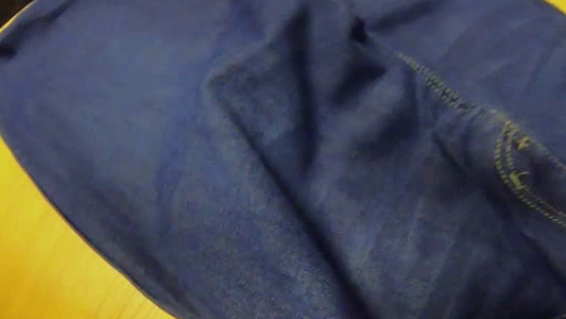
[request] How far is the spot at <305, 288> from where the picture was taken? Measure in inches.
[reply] About 5.4 in.
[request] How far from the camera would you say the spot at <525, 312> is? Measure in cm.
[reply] About 11.0 cm.
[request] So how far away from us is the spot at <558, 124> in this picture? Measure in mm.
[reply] About 155 mm.
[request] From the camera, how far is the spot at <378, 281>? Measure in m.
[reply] About 0.134 m.
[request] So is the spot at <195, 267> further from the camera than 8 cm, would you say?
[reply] Yes.
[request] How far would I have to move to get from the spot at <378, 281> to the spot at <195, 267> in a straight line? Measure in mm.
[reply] About 88 mm.
